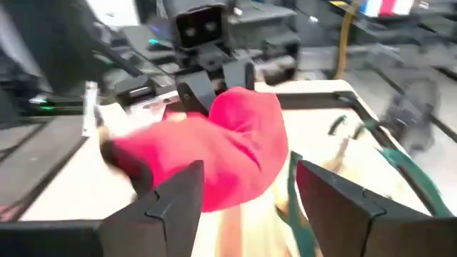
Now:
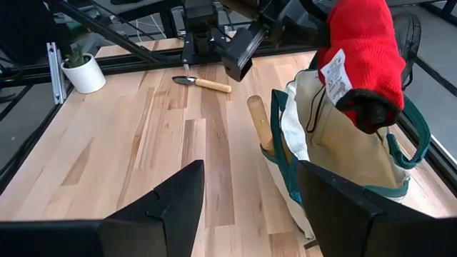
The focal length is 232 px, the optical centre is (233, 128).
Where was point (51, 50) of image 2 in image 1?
[89, 88]
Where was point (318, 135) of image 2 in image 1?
hidden
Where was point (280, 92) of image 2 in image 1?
[294, 153]
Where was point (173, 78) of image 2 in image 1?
hidden
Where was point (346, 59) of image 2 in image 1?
moved
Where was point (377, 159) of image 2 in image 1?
hidden
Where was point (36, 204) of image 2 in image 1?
hidden
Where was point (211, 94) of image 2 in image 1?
hidden
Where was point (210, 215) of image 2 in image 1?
out of view
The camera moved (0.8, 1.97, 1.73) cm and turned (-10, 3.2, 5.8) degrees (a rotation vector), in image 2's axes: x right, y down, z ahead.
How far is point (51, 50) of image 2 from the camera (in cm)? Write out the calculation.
Match in image 1: (89, 88)
Lens distortion: small
Without the rotation = (89, 88) rotated by (10, -3.2, -5.8) degrees = (58, 59)
Parallax in y = 59 - 50 = 9 px, too small to triangulate
Estimated depth ~ 58.1 cm
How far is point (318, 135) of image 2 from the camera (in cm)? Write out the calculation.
Match in image 1: hidden, so can't triangulate
Estimated depth ~ 38.9 cm
